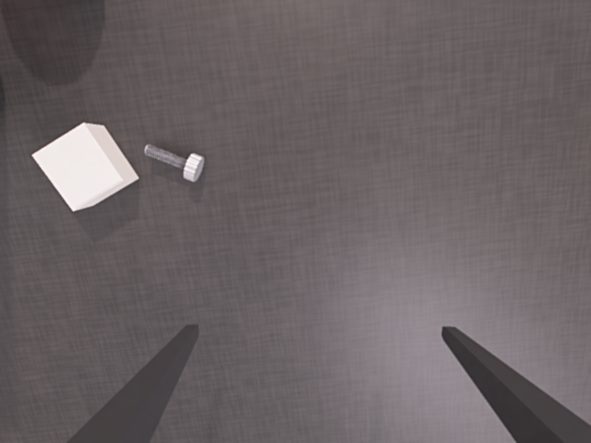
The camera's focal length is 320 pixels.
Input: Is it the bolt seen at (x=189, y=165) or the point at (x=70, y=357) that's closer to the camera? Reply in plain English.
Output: It looks like the bolt seen at (x=189, y=165) is nearer.
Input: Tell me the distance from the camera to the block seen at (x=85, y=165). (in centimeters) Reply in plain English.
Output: It's about 13.4 cm away.
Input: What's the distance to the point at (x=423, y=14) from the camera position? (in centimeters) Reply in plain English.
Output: Looks like 13.9 cm.
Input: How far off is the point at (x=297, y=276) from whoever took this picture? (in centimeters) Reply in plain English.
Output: Looks like 16.5 cm.
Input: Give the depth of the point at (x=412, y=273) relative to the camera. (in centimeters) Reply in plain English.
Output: Roughly 16.6 cm from the viewpoint.
